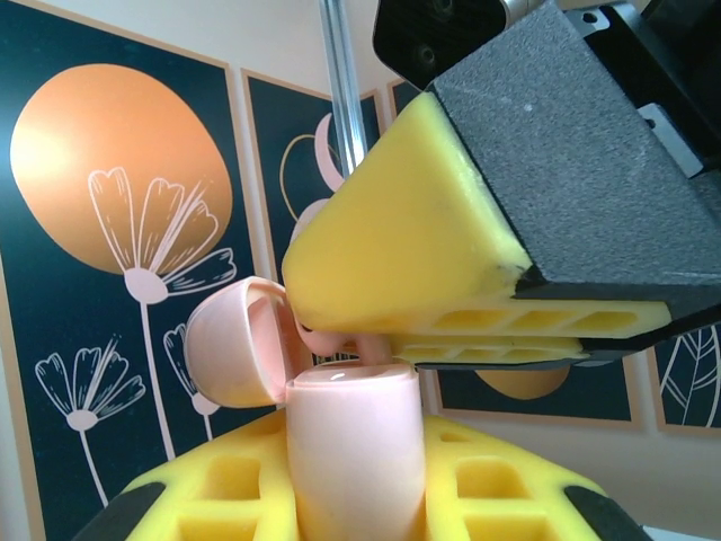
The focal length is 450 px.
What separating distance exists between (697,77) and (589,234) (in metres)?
0.05

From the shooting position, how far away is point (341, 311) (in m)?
0.07

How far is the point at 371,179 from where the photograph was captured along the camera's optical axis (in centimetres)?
7.0

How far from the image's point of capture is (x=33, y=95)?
0.47 meters

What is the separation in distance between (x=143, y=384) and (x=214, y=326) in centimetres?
51.9

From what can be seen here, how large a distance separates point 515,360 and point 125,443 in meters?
0.53

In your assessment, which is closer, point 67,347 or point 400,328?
point 400,328

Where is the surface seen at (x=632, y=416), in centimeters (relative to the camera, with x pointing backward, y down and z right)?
(-64.6, 21.0, 40.1)

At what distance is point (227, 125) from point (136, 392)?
15.56 inches

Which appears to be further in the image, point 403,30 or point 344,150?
point 344,150

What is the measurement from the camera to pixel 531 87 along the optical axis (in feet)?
0.23

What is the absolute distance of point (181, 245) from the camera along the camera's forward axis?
22.99 inches

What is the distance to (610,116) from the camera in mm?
69

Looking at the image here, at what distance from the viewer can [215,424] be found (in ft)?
1.94

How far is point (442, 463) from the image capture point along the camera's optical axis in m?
0.07

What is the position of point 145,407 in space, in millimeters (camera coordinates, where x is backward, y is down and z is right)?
(-522, 158, -250)

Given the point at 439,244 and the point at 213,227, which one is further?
the point at 213,227

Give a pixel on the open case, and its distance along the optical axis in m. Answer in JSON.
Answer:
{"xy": [355, 440], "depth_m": 0.059}
